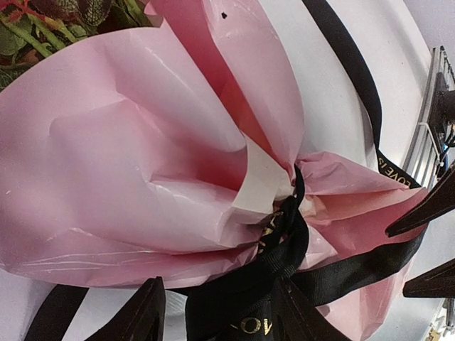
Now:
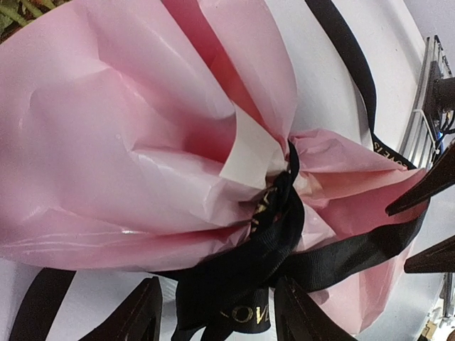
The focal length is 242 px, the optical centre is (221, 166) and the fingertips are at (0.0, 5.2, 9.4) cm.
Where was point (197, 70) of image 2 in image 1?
[211, 106]
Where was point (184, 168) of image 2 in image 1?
[198, 196]
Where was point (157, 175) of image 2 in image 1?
[173, 203]
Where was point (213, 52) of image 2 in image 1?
[224, 79]
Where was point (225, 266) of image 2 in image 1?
[233, 284]
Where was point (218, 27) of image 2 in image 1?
[230, 58]
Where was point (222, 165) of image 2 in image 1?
[233, 194]
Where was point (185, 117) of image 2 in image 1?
[200, 149]
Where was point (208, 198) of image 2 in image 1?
[219, 223]
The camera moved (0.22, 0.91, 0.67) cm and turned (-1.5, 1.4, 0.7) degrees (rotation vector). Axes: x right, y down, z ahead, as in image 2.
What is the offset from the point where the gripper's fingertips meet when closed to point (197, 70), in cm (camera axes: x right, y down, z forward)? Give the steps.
Same point in image 1: (211, 106)
Lens distortion: too large to triangulate
Depth ≈ 8.0 cm
Right of the camera = (x - centre x) × depth / focal length = (197 - 221) × 8.0 / 242 = -0.8 cm
Down from the camera = (y - centre y) × depth / focal length = (70 - 166) × 8.0 / 242 = -3.2 cm
From the fingertips = (right, down, depth) - fingertips = (-0.8, -3.2, 8.0) - (0.0, 5.2, 9.4) = (-0.8, -8.4, -1.4) cm
Would the fingertips close on that exact spot? no
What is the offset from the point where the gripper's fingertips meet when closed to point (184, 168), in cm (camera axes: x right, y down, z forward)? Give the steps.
Same point in image 1: (198, 196)
Lens distortion: small
Corrected for the turn = (198, 196) rotated by (1.5, -1.4, -0.7) degrees = (192, 190)
Disparity in y = 190 - 168 = 22 px
Pixels from centre = 190 - 166 = 24 px
Depth = (focal length × move down - pixels from centre × move ahead) / disparity = (242 × 0.91 - 24 × 0.67) / 22 = (220.22 - 16.08) / 22 = 204.14 / 22 = 9.3 cm
Right of the camera = (x - centre x) × depth / focal length = (184 - 221) × 9.3 / 242 = -1.4 cm
Down from the camera = (y - centre y) × depth / focal length = (168 - 166) × 9.3 / 242 = 0.1 cm
From the fingertips = (right, down, depth) - fingertips = (-1.4, 0.1, 9.3) - (0.0, 5.2, 9.4) = (-1.4, -5.1, -0.1) cm
Would the fingertips close on that exact spot? no
